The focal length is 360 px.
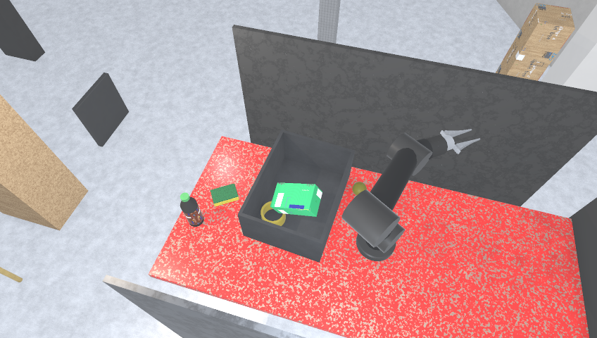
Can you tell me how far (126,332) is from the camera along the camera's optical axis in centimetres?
201.1

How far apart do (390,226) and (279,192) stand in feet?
1.62

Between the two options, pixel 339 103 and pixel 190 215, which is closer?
pixel 190 215

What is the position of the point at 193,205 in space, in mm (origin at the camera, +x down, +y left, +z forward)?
(130, 370, 1278)

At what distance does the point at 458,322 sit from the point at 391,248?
31.1 cm

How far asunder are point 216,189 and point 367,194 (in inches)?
26.87

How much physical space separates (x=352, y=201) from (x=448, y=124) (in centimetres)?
84.4

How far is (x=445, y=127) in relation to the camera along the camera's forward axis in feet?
5.24

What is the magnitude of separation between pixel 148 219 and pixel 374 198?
1873 millimetres

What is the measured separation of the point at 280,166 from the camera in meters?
1.53

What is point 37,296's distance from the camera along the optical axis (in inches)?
83.37

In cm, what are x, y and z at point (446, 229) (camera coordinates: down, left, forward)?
(22.9, -56.3, 138.0)

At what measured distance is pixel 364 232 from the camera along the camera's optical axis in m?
0.96

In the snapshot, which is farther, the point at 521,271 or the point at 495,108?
the point at 495,108

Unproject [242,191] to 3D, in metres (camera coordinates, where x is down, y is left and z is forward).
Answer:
(0.092, 0.226, 1.467)

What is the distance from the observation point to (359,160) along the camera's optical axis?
1.96m

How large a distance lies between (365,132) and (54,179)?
1880mm

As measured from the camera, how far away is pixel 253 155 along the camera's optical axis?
156.9cm

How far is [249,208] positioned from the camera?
1.29m

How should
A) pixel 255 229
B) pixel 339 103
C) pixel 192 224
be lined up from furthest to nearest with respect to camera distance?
pixel 339 103
pixel 192 224
pixel 255 229

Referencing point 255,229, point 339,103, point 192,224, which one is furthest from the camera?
point 339,103

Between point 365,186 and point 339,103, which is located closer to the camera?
point 365,186

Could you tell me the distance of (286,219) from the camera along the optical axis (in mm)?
1396
